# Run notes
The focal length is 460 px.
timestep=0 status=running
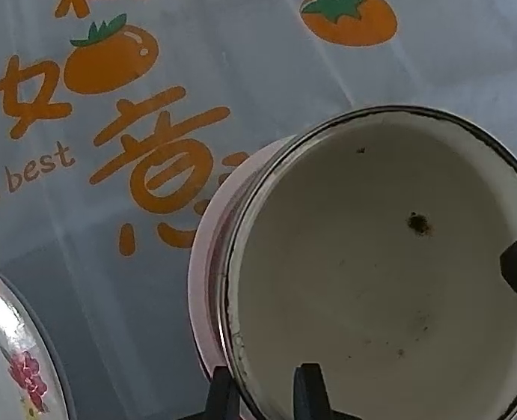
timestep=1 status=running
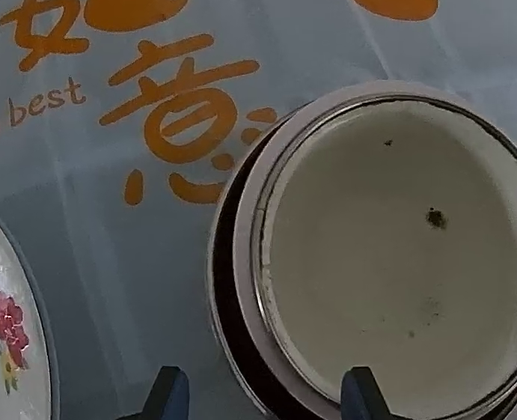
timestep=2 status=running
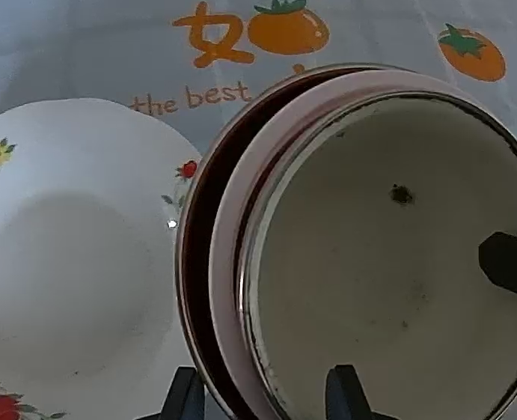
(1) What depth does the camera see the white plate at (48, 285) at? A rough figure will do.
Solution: Around 216 mm.
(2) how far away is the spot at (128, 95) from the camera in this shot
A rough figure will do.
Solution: 274 mm.
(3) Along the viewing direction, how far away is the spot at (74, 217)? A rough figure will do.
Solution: About 227 mm from the camera.
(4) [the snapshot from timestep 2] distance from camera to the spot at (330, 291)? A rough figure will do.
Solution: The depth is 153 mm.
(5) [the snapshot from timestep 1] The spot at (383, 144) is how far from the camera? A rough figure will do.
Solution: Maybe 158 mm.
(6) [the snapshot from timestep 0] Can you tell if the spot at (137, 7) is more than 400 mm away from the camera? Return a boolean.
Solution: false
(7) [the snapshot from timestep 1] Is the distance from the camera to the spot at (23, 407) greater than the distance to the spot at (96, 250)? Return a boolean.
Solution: false
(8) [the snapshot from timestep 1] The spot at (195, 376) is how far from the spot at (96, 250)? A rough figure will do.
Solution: About 68 mm apart.
